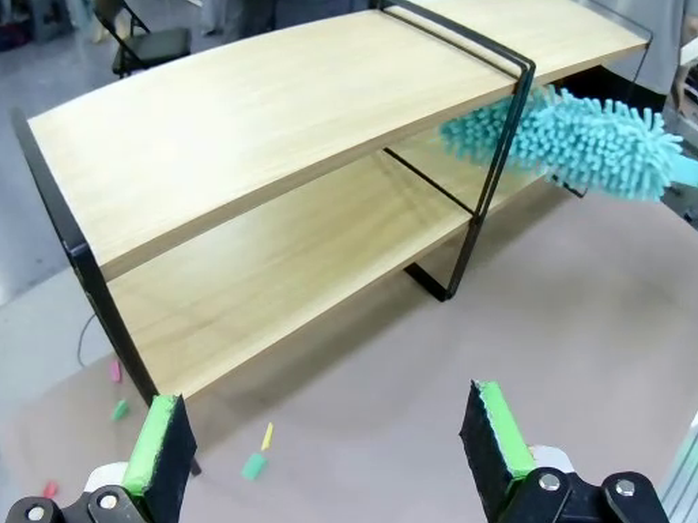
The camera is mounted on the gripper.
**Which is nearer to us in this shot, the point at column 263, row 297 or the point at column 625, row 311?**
The point at column 263, row 297 is closest.

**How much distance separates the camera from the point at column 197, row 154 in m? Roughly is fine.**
0.31 m from the camera.

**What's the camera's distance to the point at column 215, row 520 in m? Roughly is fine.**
0.46 m, roughly.

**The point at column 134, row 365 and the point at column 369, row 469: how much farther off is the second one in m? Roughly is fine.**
Something like 0.21 m.

